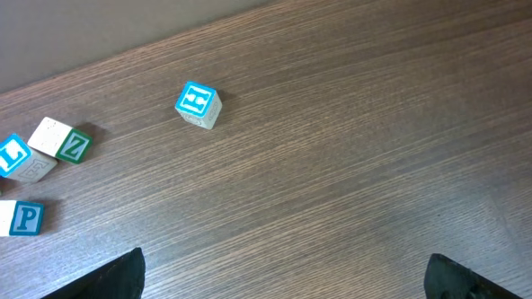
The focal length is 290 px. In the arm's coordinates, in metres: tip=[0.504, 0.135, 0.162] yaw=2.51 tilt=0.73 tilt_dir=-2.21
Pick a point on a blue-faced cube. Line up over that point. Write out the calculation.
Blue-faced cube: at (199, 104)
Spot straight below the gripper: (284, 257)
Gap right in the image ~ -0.080 m
Gap up in the image ~ 0.135 m
Image right, in the arm's axes = (cos(yaw), sin(yaw)) = (cos(2.51), sin(2.51)) = (-0.807, 0.590)
Image up, in the arm's axes = (-sin(yaw), cos(yaw)) = (-0.590, -0.807)
Move = gap right * image right + gap up * image up = -0.080 * (-0.807, 0.590) + 0.135 * (-0.590, -0.807) = (-0.015, -0.156) m
Goal = tip + move = (0.504, 0.135) + (-0.015, -0.156) = (0.489, -0.021) m
Length of the move = sqrt((-0.015)**2 + (-0.156)**2) = 0.157 m
Lined up before moving (within 0.02 m)? 0.157 >= 0.02, so no
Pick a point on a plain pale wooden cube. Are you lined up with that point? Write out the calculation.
Plain pale wooden cube: at (57, 139)
Spot straight below the gripper: (284, 257)
Gap right in the image ~ -0.207 m
Gap up in the image ~ 0.100 m
Image right, in the arm's axes = (cos(yaw), sin(yaw)) = (cos(2.51), sin(2.51)) = (-0.807, 0.590)
Image up, in the arm's axes = (-sin(yaw), cos(yaw)) = (-0.590, -0.807)
Move = gap right * image right + gap up * image up = -0.207 * (-0.807, 0.590) + 0.100 * (-0.590, -0.807) = (0.108, -0.203) m
Goal = tip + move = (0.504, 0.135) + (0.108, -0.203) = (0.612, -0.068) m
Length of the move = sqrt(0.108**2 + (-0.203)**2) = 0.230 m
Lined up (within 0.02 m)? 0.230 >= 0.02, so no
